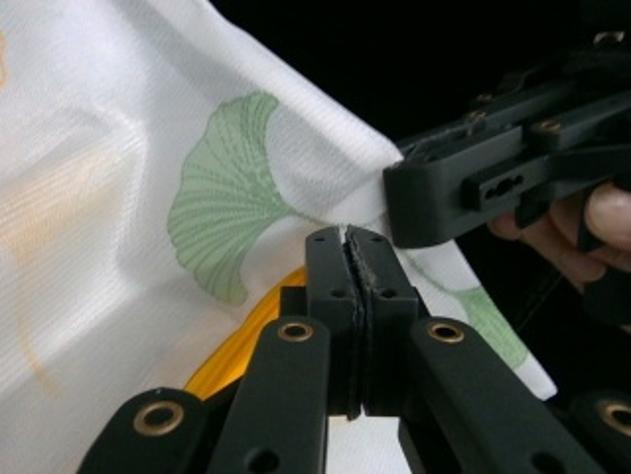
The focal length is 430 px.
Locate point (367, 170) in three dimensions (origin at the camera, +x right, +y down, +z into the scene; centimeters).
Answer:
(1.8, -2.3, 14.8)

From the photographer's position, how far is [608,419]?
0.055 meters

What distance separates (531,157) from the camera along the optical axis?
0.453ft

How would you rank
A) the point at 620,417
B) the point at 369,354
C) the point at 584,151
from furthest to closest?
the point at 584,151, the point at 369,354, the point at 620,417

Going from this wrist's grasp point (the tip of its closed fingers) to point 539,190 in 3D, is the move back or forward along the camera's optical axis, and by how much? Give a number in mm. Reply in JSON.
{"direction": "forward", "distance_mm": 30}

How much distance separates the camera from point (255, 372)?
6.2cm

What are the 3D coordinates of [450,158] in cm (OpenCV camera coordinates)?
(4.3, -2.5, 13.6)

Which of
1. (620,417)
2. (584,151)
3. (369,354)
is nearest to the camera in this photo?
(620,417)

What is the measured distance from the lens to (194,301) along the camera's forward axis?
118mm

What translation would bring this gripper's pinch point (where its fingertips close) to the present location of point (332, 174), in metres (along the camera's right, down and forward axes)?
(-0.001, -0.029, 0.037)

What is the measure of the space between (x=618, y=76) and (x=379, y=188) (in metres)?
0.100

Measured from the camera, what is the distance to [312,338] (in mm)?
68

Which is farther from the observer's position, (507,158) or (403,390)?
(507,158)

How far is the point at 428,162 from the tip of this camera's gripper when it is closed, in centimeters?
4.9

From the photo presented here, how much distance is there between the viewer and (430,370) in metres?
0.061

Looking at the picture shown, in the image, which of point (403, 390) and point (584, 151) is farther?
point (584, 151)

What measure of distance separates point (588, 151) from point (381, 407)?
11.1 centimetres

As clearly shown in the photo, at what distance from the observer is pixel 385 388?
78mm

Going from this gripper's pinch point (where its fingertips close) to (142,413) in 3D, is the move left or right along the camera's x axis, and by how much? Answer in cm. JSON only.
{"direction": "left", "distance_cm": 3.0}

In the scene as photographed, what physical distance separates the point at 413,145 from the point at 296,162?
4.1 centimetres

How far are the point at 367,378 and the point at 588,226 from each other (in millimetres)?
119

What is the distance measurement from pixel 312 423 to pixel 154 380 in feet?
0.204

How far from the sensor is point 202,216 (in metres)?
0.128

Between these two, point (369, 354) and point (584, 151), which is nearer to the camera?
point (369, 354)

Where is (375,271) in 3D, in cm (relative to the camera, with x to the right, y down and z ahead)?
(1.2, 0.7, 8.8)

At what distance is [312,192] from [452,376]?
10.1cm

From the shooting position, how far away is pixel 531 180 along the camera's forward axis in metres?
0.138
